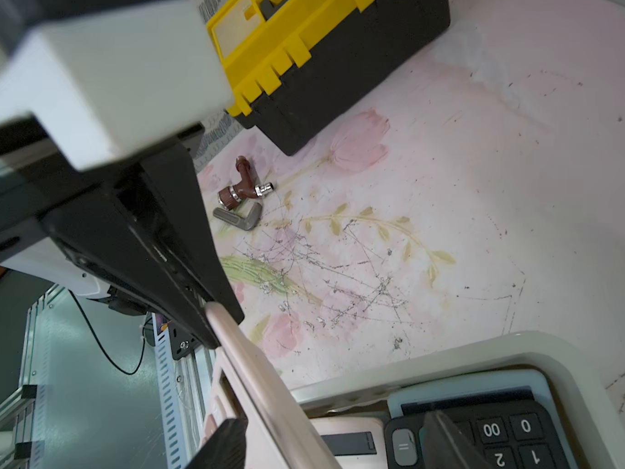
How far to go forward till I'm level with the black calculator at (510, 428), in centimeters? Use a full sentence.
The black calculator at (510, 428) lies ahead of the gripper tips, along the gripper axis, by 7.9 centimeters.

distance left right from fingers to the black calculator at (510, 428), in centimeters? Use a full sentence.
The left/right displacement of the black calculator at (510, 428) relative to the tool tip is 12.3 centimeters right.

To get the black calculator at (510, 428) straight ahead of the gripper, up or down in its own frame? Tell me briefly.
The gripper should go down.

